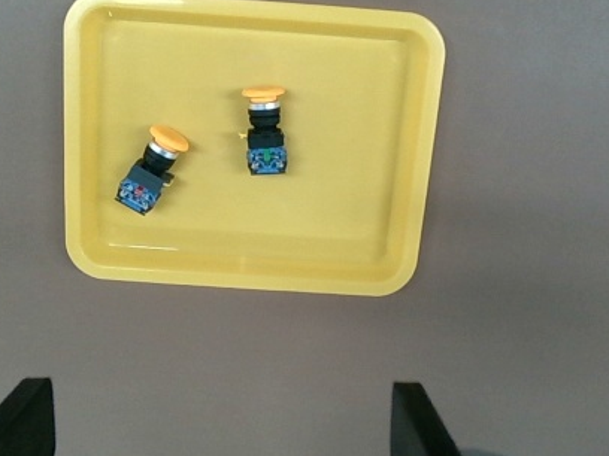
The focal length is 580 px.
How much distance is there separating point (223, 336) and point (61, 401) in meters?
0.189

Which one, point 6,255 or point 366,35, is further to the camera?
point 6,255

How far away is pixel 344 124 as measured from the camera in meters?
0.545

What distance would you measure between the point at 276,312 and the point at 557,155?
0.315 meters

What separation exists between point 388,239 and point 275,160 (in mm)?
144

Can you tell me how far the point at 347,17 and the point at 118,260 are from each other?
0.311 metres

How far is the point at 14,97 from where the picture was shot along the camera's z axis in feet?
1.685

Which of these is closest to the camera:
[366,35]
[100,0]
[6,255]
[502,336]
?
[100,0]

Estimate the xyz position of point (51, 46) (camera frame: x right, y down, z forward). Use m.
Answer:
(-0.231, -0.166, 0.503)

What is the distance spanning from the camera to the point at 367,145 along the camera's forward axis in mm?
552

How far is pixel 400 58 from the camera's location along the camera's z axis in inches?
20.84

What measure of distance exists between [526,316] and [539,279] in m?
0.042

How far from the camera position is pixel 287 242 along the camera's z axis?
57.6 centimetres

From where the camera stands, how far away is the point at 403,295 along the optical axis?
60.0 centimetres

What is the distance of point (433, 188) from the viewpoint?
1.865ft

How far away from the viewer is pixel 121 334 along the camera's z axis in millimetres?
593

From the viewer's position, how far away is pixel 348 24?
1.635ft

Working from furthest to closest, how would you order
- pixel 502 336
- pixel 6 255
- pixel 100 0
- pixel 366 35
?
pixel 502 336, pixel 6 255, pixel 366 35, pixel 100 0

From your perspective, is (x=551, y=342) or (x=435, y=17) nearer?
(x=435, y=17)

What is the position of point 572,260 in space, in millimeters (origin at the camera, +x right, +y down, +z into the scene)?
(269, 31, 601)

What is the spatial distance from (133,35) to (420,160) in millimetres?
286

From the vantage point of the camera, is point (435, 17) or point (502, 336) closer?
point (435, 17)

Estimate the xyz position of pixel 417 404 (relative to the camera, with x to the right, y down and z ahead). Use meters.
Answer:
(0.026, 0.040, 0.137)
